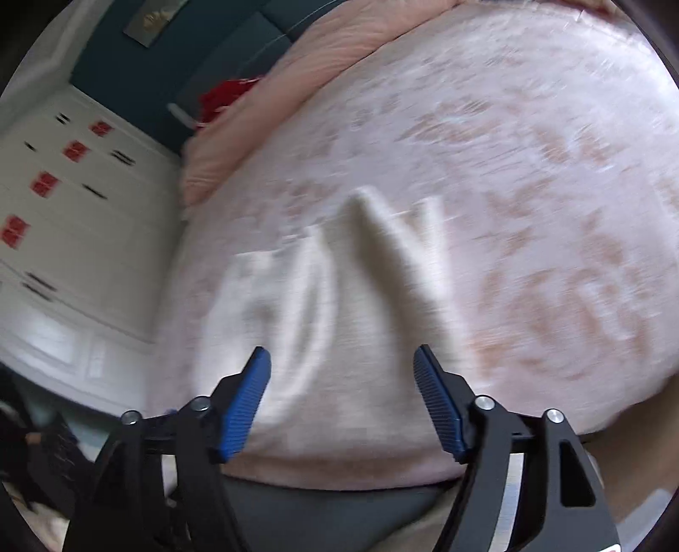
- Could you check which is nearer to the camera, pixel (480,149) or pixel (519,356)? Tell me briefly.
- Pretty sure it's pixel (519,356).
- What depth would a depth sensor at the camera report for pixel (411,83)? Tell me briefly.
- I'd say 0.397 m.
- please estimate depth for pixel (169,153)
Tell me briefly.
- Roughly 1.711 m.
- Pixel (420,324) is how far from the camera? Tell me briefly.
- The camera is 0.185 m from pixel (420,324).
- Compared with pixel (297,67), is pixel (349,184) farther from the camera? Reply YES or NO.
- NO
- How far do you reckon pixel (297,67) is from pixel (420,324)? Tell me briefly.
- I'd say 1.027 m.
